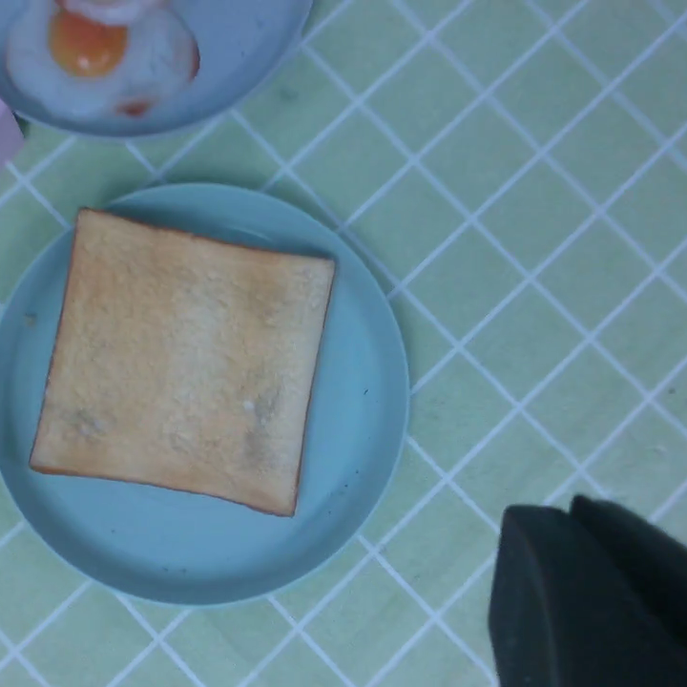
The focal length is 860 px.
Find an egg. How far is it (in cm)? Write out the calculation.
Location: (99, 70)
Edge pixels: (6, 56), (198, 69)
Apparent size = √((198 - 6)² + (69 - 56)²) = 192 px
Real size ≈ 9.8 cm
Distance from the camera = focal length · real size / apparent size = 860 · 9.8 / 192 = 43.9 cm
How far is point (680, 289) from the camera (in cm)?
44.1
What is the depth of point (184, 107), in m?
0.45
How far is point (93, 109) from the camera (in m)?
0.43
